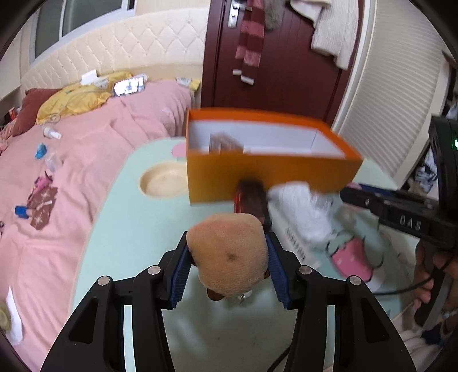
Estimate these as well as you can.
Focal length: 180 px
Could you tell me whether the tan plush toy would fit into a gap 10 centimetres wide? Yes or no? yes
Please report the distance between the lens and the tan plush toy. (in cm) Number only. 9.2
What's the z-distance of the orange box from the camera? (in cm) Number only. 30.7
